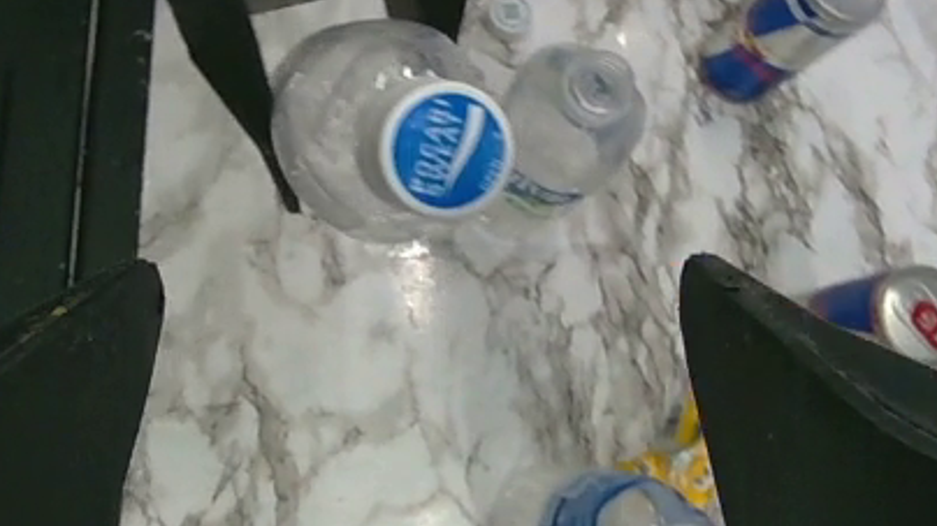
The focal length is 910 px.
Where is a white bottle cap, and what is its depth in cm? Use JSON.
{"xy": [444, 149], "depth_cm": 19.0}
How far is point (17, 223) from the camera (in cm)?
51.5
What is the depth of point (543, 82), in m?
0.41
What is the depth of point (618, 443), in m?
0.54
